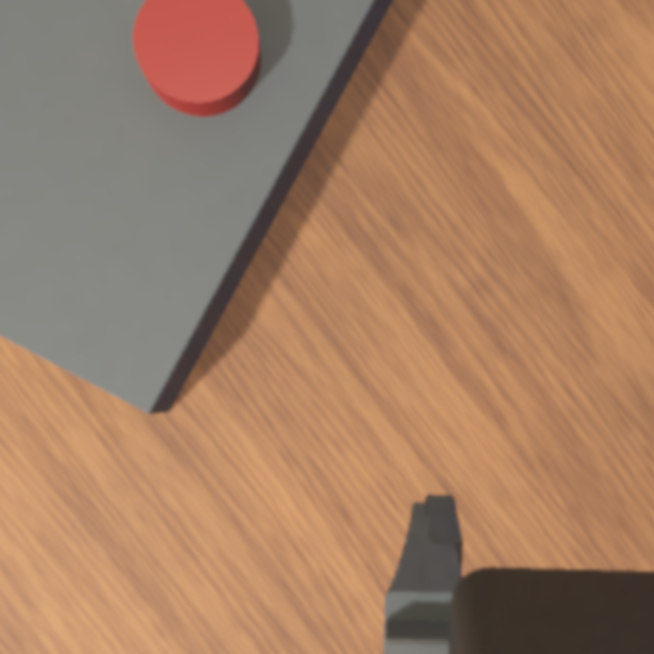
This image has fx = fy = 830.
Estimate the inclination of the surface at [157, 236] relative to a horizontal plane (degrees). 0
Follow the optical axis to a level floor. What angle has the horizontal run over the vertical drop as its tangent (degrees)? 5
